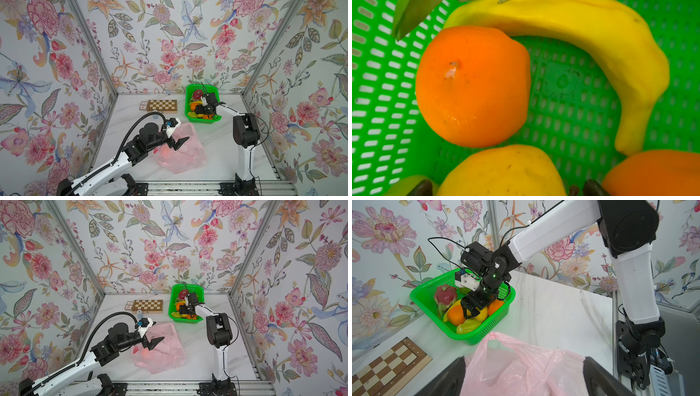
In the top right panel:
Gripper needs to face the orange located at (472, 85). What's the shift across and up/down?
A. 1.6 cm to the left / 4.7 cm down B. 1.6 cm to the left / 4.7 cm up
B
The orange located at (472, 85) is how far from the camera?
A. 9.3 cm B. 5.6 cm
A
